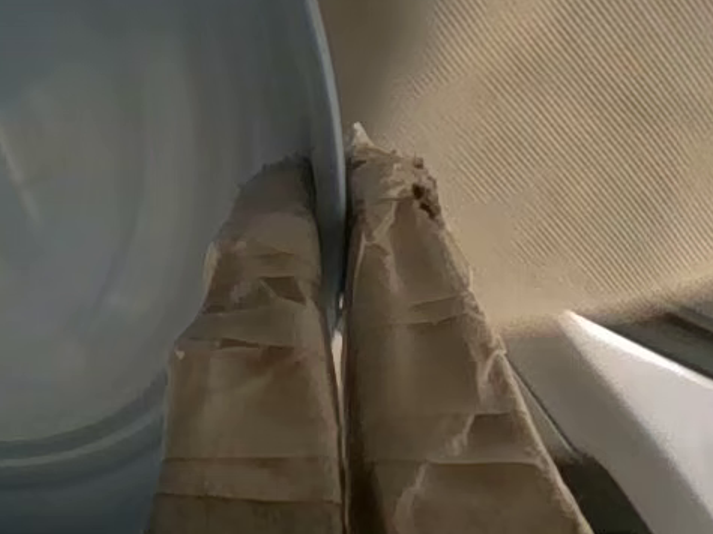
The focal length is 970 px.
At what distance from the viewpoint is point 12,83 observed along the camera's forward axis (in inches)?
6.60

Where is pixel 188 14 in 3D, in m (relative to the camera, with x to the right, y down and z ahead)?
(-0.026, -0.038, 0.143)

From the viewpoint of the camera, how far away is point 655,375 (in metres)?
0.439

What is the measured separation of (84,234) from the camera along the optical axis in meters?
0.177

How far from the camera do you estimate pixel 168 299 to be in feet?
0.562

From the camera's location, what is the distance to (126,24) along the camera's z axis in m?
0.151

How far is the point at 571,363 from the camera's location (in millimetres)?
445

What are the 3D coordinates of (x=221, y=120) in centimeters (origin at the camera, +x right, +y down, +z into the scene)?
(-2.2, -2.3, 15.1)

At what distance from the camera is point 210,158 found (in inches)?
6.12

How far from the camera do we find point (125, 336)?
180mm

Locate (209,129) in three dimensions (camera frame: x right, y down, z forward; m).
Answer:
(-0.024, -0.022, 0.153)

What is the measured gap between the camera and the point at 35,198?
0.584ft
